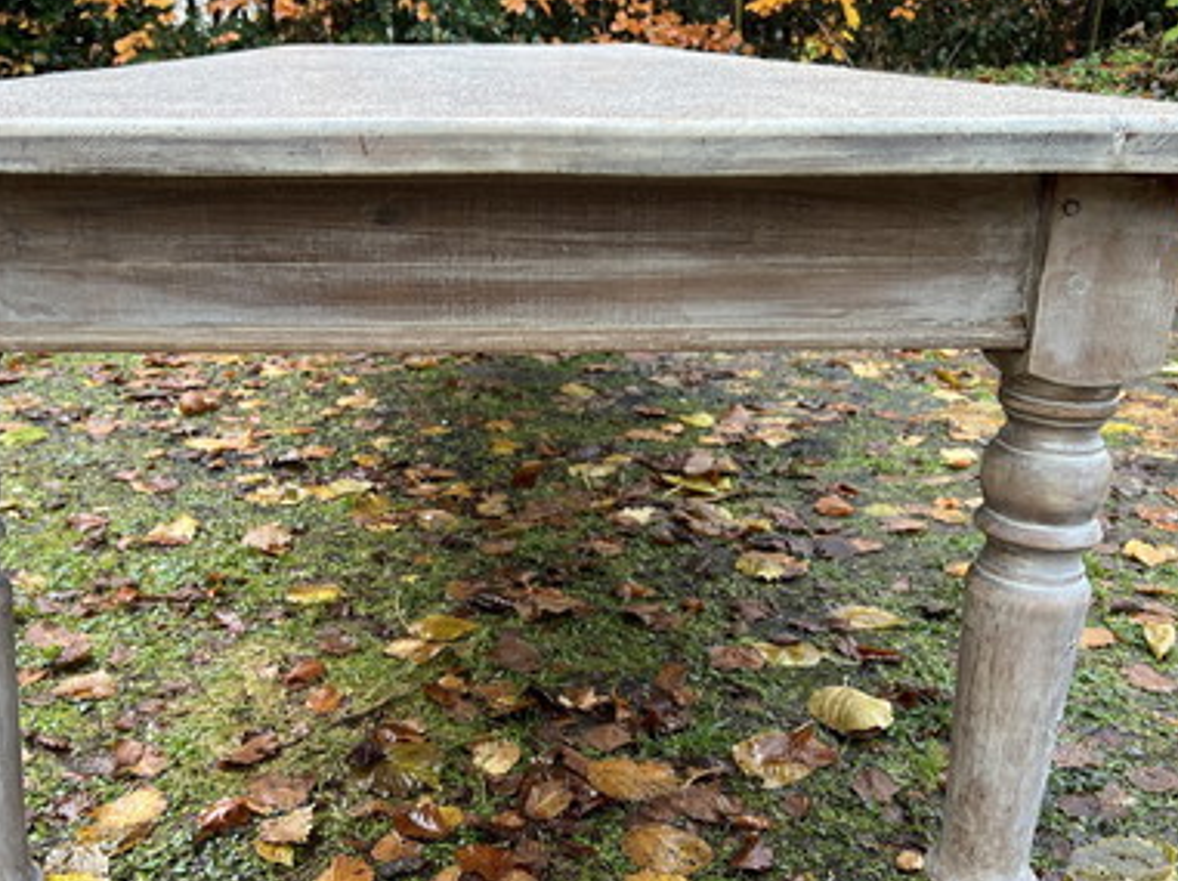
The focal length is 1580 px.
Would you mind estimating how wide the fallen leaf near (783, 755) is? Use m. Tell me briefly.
Best guess: 0.05 meters.
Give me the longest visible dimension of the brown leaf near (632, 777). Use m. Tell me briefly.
I'd say 0.08 meters.
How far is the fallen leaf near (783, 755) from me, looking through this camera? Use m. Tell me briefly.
Around 1.38 meters.
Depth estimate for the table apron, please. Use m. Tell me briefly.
It's about 0.91 meters away.
